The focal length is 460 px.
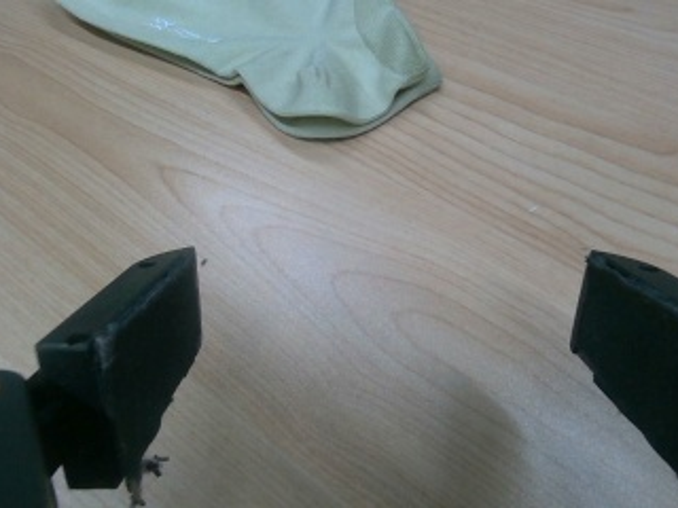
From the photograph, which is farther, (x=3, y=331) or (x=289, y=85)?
(x=289, y=85)

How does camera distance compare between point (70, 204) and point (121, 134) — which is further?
point (121, 134)

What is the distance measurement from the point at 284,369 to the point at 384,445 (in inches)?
1.23

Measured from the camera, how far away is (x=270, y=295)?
5.23 inches

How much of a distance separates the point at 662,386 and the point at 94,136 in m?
0.185

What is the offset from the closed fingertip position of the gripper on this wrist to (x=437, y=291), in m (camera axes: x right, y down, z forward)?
(0.020, 0.004, 0.023)

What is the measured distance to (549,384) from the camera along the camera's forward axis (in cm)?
11.9

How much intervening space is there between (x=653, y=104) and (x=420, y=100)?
0.100 meters

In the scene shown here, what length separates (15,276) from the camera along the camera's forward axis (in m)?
0.134

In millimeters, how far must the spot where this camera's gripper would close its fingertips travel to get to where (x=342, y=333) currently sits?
22

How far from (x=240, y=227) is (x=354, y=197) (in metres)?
0.039

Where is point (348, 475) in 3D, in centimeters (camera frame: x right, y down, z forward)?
(0.2, 5.1, 10.5)

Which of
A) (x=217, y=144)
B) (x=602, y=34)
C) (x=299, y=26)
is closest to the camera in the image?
(x=217, y=144)

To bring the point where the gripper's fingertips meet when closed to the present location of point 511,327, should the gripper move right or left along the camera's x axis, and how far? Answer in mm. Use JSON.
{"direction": "right", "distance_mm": 39}

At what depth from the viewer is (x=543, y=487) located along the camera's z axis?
0.344 ft

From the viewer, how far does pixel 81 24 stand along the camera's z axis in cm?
21.7

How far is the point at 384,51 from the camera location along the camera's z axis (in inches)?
7.34

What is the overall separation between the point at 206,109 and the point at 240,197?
0.167 feet

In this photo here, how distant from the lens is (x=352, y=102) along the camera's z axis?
0.174 m

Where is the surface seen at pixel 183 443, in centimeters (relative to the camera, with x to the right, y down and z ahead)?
(-3.7, 4.5, 10.9)

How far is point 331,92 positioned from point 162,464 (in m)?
0.134

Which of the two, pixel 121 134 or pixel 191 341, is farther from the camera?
pixel 121 134

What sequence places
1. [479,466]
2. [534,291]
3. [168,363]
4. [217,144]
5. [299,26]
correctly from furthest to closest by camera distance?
1. [299,26]
2. [217,144]
3. [534,291]
4. [479,466]
5. [168,363]

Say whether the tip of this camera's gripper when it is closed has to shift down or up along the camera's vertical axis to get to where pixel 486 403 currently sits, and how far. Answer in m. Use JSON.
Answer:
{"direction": "down", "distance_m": 0.031}

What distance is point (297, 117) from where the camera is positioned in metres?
0.176

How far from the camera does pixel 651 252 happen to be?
146 mm

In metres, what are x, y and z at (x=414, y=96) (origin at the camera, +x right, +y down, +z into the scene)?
(0.030, -0.064, 0.185)
